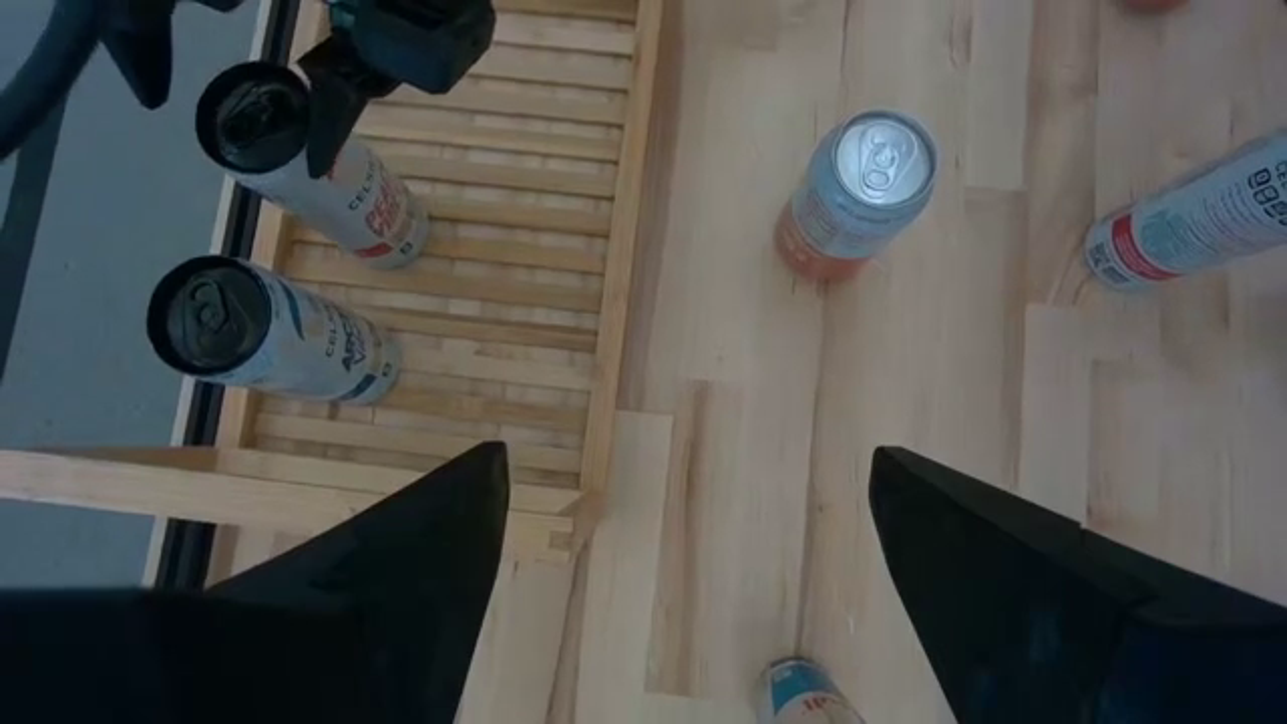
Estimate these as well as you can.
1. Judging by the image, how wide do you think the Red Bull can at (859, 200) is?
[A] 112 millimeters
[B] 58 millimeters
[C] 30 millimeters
[B]
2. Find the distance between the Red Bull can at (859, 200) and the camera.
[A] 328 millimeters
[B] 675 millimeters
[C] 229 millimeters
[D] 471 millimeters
[A]
